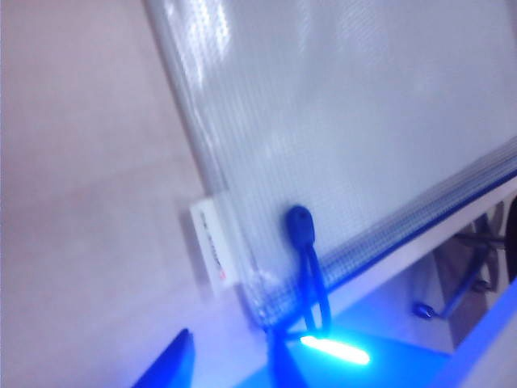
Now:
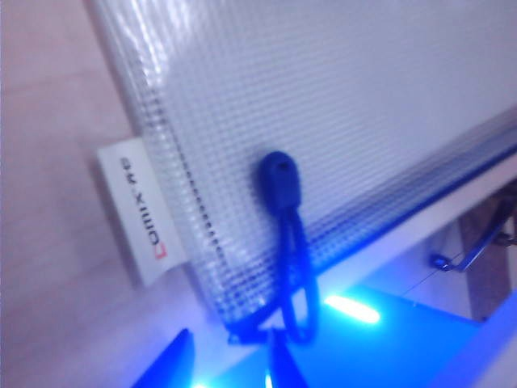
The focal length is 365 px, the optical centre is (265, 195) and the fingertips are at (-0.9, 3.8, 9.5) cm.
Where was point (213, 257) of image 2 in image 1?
[256, 280]
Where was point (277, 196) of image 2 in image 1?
[299, 236]
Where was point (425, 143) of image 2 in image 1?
[402, 196]
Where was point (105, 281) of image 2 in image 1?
[186, 295]
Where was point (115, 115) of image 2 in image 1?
[195, 183]
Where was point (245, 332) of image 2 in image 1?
[278, 335]
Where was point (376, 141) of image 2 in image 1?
[367, 196]
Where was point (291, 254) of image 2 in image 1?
[309, 277]
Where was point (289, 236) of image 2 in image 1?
[307, 264]
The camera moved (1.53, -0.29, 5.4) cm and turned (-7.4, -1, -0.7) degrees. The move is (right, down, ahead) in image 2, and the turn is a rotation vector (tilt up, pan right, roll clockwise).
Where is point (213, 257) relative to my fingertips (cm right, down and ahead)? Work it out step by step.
Same point in image 1: (256, 280)
Lens distortion: small
With the camera's turn undone = (256, 280) rotated by (7.4, 1, 0.7) degrees = (262, 231)
Parallax in x = 262 - 213 = 49 px
Pixels from centre = 262 - 265 = -3 px
Depth = (focal length * move right - pixels from centre * move ahead) / parallax = (365 * 1.53 - (-3) * 5.4) / 49 = (558.45 - (-16.2)) / 49 = 574.65 / 49 = 11.7 cm
Right of the camera = (x - centre x) * depth / focal length = (213 - 265) * 11.7 / 365 = -1.7 cm
Down from the camera = (y - centre y) * depth / focal length = (257 - 195) * 11.7 / 365 = 2.0 cm
Offset = (right, down, depth) - fingertips = (-1.7, 2.0, 11.7) - (-0.9, 3.8, 9.5) = (-0.8, -1.8, 2.2) cm
Between the fingers? no
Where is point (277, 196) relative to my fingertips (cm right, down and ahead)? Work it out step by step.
Same point in image 1: (299, 236)
Lens distortion: small
With the camera's turn undone = (299, 236) rotated by (7.4, 1, 0.7) degrees = (305, 189)
Parallax in x = 305 - 277 = 28 px
Pixels from centre = 305 - 265 = 40 px
Depth = (focal length * move right - pixels from centre * move ahead) / parallax = (365 * 1.53 - 40 * 5.4) / 28 = (558.45 - 216) / 28 = 342.45 / 28 = 12.2 cm
Right of the camera = (x - centre x) * depth / focal length = (277 - 265) * 12.2 / 365 = 0.4 cm
Down from the camera = (y - centre y) * depth / focal length = (196 - 195) * 12.2 / 365 = 0.0 cm
Offset = (right, down, depth) - fingertips = (0.4, 0.0, 12.2) - (-0.9, 3.8, 9.5) = (1.3, -3.8, 2.7) cm
Between the fingers? no
